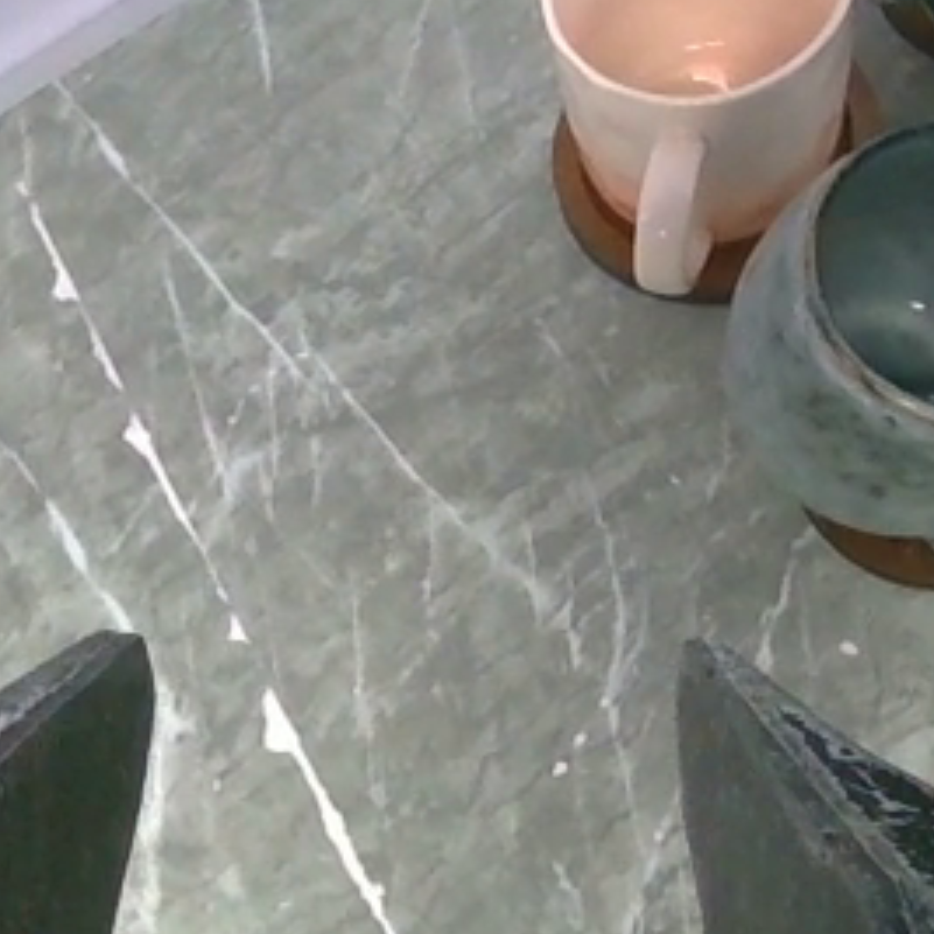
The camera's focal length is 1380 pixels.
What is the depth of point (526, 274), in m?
0.47
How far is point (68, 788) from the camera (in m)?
0.12
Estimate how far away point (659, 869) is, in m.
0.40
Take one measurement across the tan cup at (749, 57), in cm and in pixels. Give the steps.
Real size ≈ 7.9 cm
Edge pixels: (565, 97), (849, 36)
Size in pixels = √((849 − 565)² + (97 − 36)²) = 290 px
